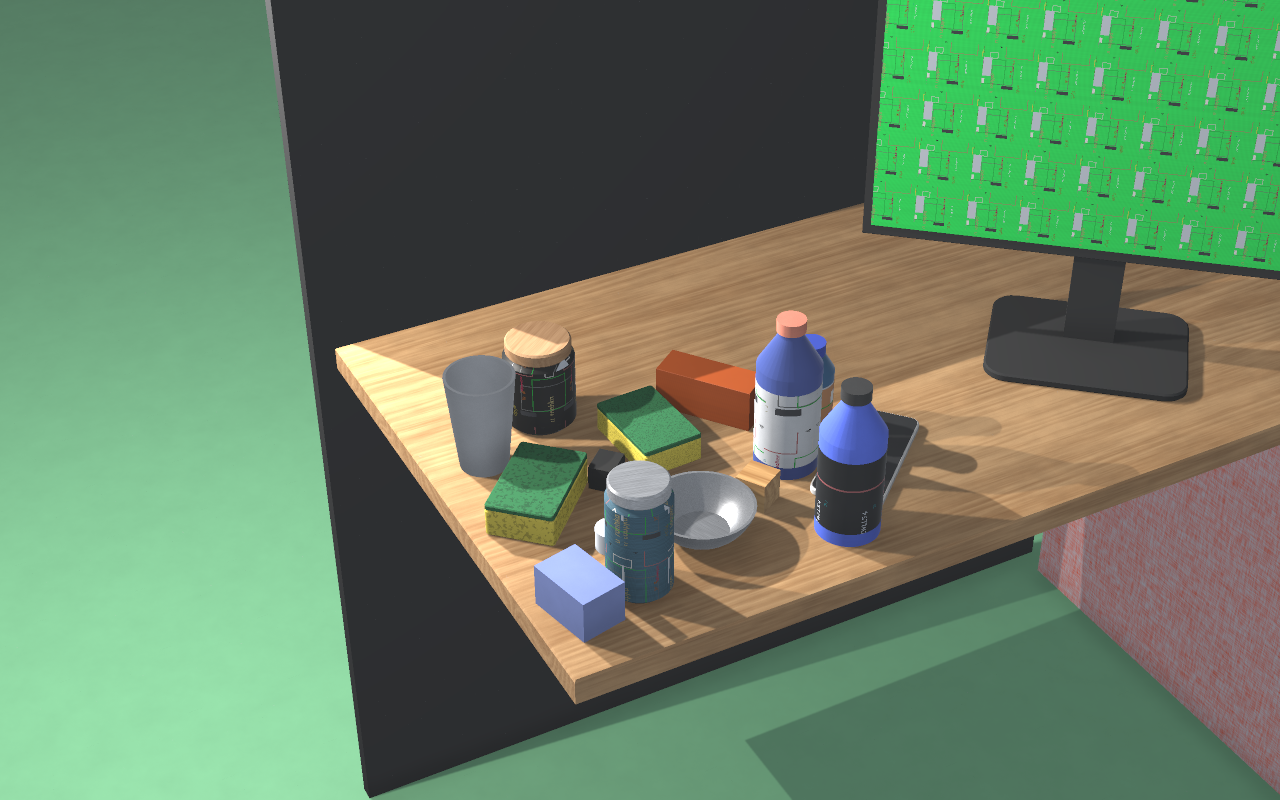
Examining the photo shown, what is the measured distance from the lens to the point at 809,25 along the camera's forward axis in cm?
230.9

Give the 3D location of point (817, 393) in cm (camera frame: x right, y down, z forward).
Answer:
(17.7, -0.6, 191.1)

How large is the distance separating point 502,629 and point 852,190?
29.50 inches

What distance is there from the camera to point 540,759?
2695 millimetres

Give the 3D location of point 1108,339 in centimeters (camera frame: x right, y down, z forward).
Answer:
(52.3, -6.8, 214.1)

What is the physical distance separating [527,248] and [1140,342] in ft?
2.350

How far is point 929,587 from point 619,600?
1311 mm

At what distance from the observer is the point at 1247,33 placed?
6.227ft

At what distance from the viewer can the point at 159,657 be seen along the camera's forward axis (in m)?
2.871

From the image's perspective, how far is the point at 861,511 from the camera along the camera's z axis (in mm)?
1844

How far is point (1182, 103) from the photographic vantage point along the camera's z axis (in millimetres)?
1955

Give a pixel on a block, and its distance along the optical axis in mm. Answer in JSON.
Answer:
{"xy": [579, 593], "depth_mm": 1744}

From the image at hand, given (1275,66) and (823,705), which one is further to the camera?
(823,705)

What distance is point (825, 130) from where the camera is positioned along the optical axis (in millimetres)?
2406

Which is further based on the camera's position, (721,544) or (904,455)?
(904,455)

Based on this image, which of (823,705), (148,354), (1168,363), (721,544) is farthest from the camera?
(148,354)

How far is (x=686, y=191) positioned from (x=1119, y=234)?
1.805 ft

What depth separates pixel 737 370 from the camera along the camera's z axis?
203.4cm
